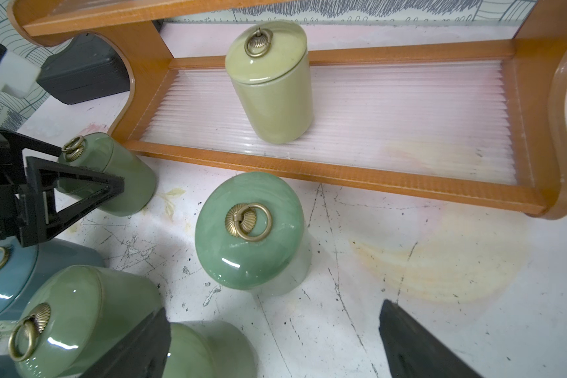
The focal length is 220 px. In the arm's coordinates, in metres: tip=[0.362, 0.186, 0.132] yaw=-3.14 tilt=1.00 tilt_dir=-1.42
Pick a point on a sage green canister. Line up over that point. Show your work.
Sage green canister: at (268, 70)
Spot straight below the gripper: (303, 324)
Gap right in the image ≈ -0.008 m
Gap up in the image ≈ 0.174 m
Image right, in the arm's axes = (cos(yaw), sin(yaw)) = (cos(-3.14), sin(-3.14)) = (-1.000, -0.002)
Image up, in the arm's axes = (-sin(yaw), cos(yaw)) = (0.002, -1.000)
Move = gap right × image right + gap up × image up = -0.008 × (-1.000, -0.002) + 0.174 × (0.002, -1.000) = (0.008, -0.174) m
New position = tip + move = (0.362, 0.186) + (0.008, -0.174) = (0.370, 0.012) m
Length of the move = √(0.008² + (-0.174)²) = 0.174 m
Lined up already (within 0.02 m)? 0.174 ≥ 0.02, so no
